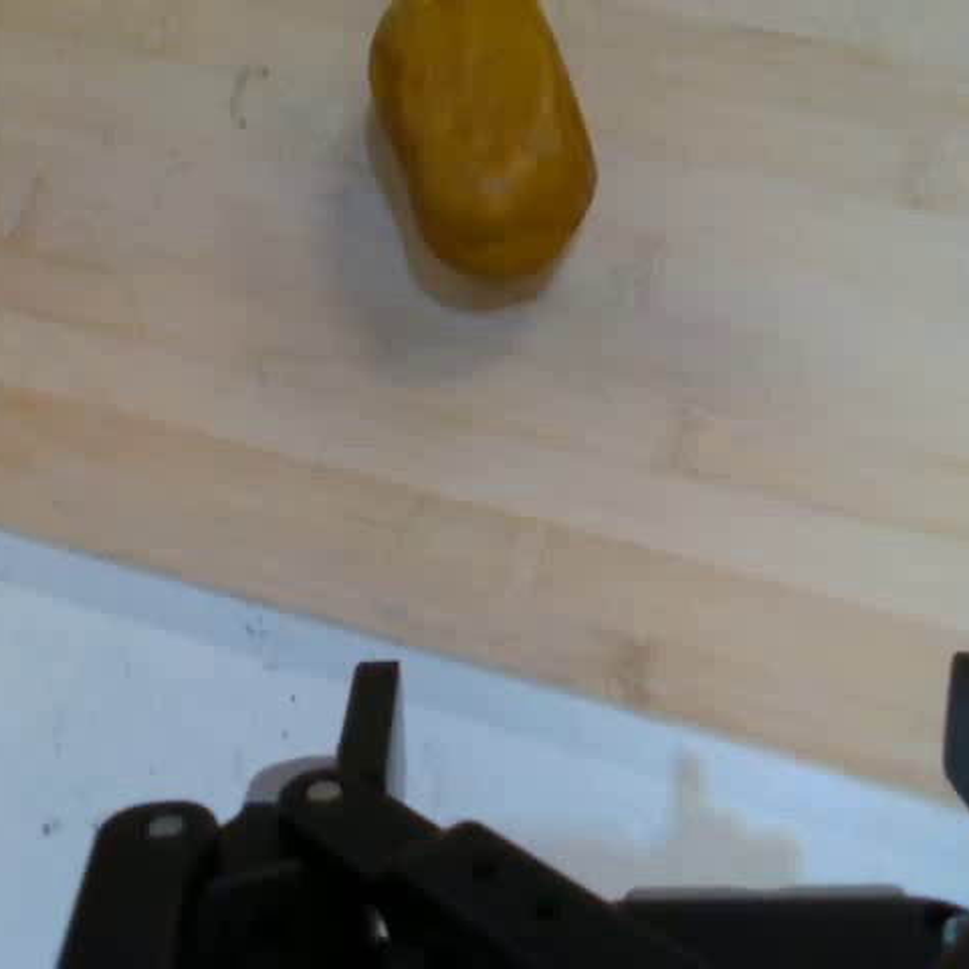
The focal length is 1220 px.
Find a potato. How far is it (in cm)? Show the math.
Pixel: (485, 138)
Edges: (394, 164), (581, 116)
Size in pixels = √((581 − 394)² + (164 − 116)²) = 193 px
Real size ≈ 5.6 cm
Distance = focal length × real size ÷ size in pixels = 1220 × 5.6 ÷ 193 = 35.4 cm
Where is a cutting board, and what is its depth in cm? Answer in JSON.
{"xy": [764, 487], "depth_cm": 37.2}
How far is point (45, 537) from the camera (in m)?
0.403
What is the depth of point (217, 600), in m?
0.392
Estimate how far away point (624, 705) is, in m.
0.367
